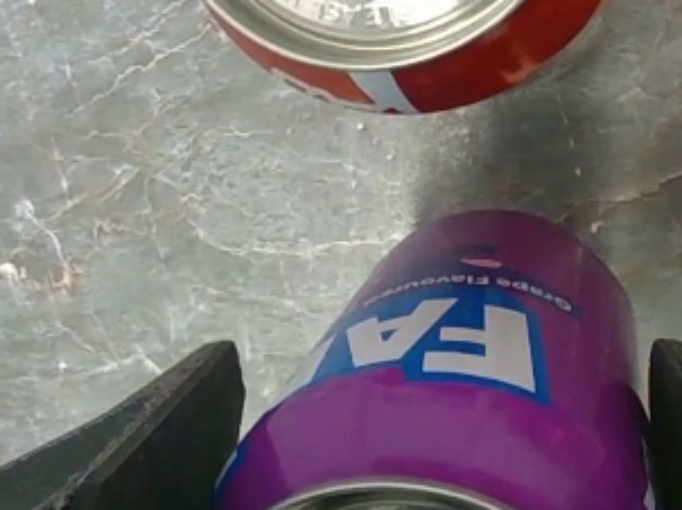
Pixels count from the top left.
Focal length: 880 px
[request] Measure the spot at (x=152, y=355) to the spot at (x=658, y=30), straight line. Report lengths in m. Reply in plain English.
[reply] My estimate is 0.161 m.
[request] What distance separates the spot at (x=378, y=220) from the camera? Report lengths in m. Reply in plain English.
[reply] The depth is 0.229 m.
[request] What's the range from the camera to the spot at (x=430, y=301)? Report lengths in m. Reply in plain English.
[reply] Estimated at 0.134 m.
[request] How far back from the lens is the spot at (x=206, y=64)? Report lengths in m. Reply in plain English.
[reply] Estimated at 0.233 m.
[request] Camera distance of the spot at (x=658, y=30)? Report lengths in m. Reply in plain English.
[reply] Somewhere near 0.198 m.
